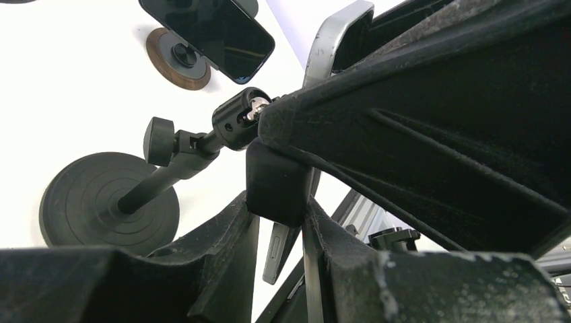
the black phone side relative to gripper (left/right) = left
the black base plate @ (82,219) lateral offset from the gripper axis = 6 inches left
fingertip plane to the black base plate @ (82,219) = 1 inch
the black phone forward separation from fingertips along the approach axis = 10 inches
